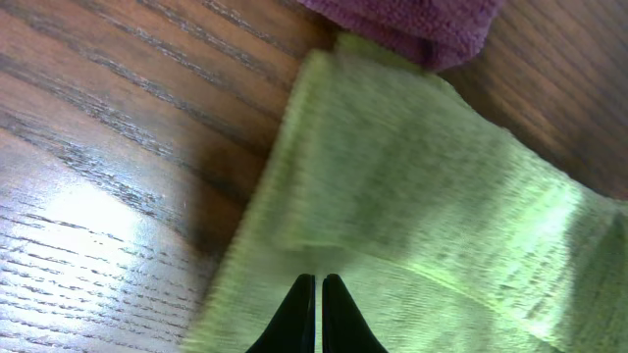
Which one is more in the foreground, point (196, 75) or point (568, 193)?
a: point (568, 193)
b: point (196, 75)
Answer: b: point (196, 75)
Which is the more distant of point (198, 129) and point (470, 292)?
a: point (198, 129)
b: point (470, 292)
Answer: b: point (470, 292)
Please determine how far apart point (380, 151) and point (568, 193) are.
a: 0.236 m
b: 0.147 m
c: 0.092 m
Answer: c: 0.092 m
How far back from the lens is point (399, 18)?
a: 0.158 m
b: 0.088 m
Answer: b: 0.088 m
